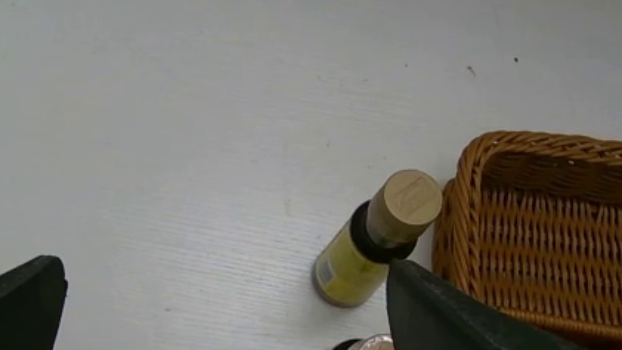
The left/right displacement of the wicker tray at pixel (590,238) relative to the tool tip is 25.5 cm to the right.
